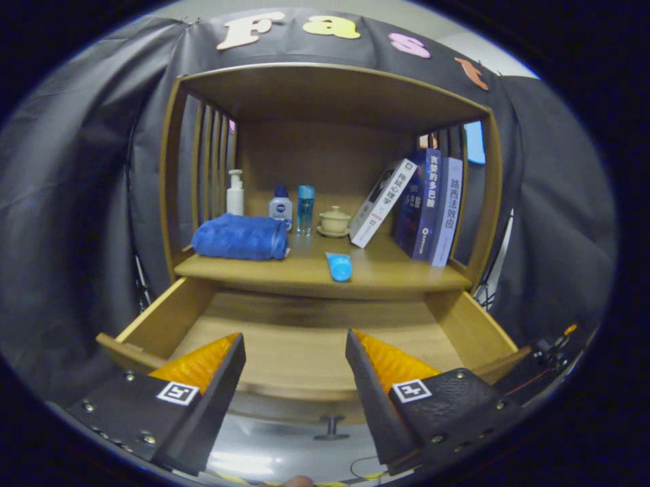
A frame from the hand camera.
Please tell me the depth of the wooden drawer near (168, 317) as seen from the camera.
~9.6 inches

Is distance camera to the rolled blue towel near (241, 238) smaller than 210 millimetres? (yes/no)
no

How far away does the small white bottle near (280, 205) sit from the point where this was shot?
~22.2 inches

